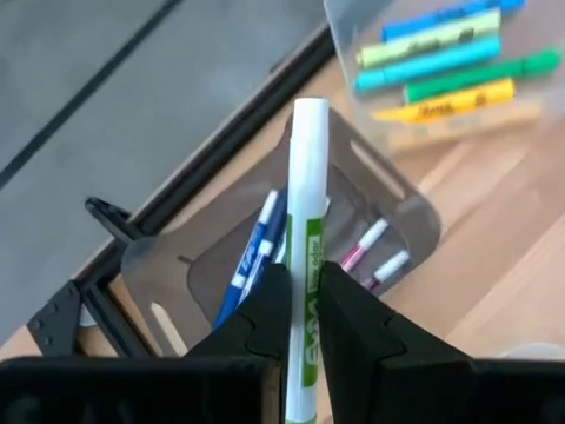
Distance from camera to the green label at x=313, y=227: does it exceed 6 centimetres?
yes
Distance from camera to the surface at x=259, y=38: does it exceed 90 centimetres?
yes
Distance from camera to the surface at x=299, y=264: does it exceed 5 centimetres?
yes
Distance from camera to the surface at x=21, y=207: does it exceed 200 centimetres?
no
